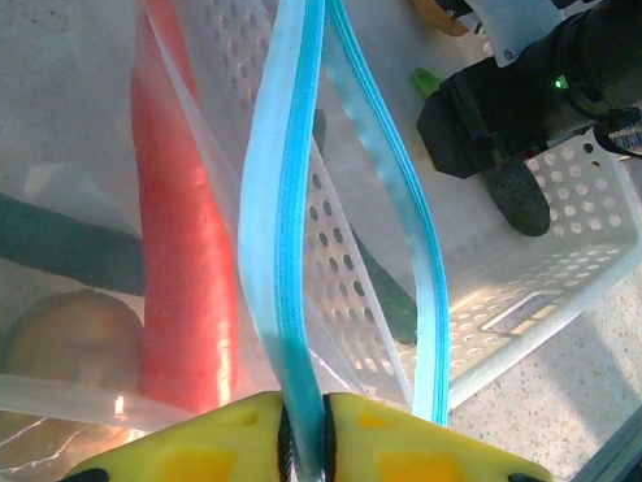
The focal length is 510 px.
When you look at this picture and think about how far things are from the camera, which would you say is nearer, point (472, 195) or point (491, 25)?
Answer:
point (491, 25)
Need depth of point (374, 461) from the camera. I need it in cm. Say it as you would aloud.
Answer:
seven centimetres
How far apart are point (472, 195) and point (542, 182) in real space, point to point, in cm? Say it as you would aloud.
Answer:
seven centimetres
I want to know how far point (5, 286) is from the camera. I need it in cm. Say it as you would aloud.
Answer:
twenty-four centimetres
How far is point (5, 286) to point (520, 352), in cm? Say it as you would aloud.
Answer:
twenty-eight centimetres
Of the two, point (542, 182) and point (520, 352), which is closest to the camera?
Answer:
point (520, 352)
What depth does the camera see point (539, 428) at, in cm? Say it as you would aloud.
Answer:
forty-one centimetres
